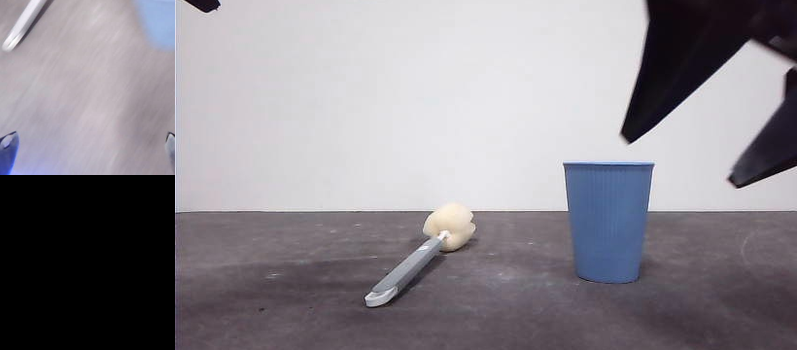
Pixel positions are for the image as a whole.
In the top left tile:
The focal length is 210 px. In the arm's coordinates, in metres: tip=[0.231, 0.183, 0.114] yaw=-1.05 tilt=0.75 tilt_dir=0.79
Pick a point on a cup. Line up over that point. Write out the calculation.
Cup: pixel (174, 17)
Spot straight below the gripper: (115, 152)
Error right in the picture ≈ 0.060 m
Error up in the picture ≈ 0.092 m
Picture right, in the arm's axes = (cos(yaw), sin(yaw)) = (cos(-1.05), sin(-1.05)) = (0.498, -0.867)
Picture up, in the arm's axes = (-sin(yaw), cos(yaw)) = (0.867, 0.498)
Move = error right × picture right + error up × picture up = 0.060 × (0.498, -0.867) + 0.092 × (0.867, 0.498) = (0.110, -0.006) m
Goal = tip + move = (0.231, 0.183) + (0.110, -0.006) = (0.341, 0.177) m
Distance to move = √(0.110² + (-0.006)²) = 0.110 m
Lined up to begin with (within 0.02 m)? 0.110 ≥ 0.02, so no
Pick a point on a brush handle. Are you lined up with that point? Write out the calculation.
Brush handle: pixel (29, 17)
Spot straight below the gripper: (115, 152)
Error right in the picture ≈ -0.117 m
Error up in the picture ≈ 0.188 m
Picture right, in the arm's axes = (cos(yaw), sin(yaw)) = (cos(-1.05), sin(-1.05)) = (0.498, -0.867)
Picture up, in the arm's axes = (-sin(yaw), cos(yaw)) = (0.867, 0.498)
Move = error right × picture right + error up × picture up = -0.117 × (0.498, -0.867) + 0.188 × (0.867, 0.498) = (0.105, 0.195) m
Goal = tip + move = (0.231, 0.183) + (0.105, 0.195) = (0.336, 0.378) m
Distance to move = √(0.105² + 0.195²) = 0.221 m
Lined up (within 0.02 m)? 0.221 ≥ 0.02, so no
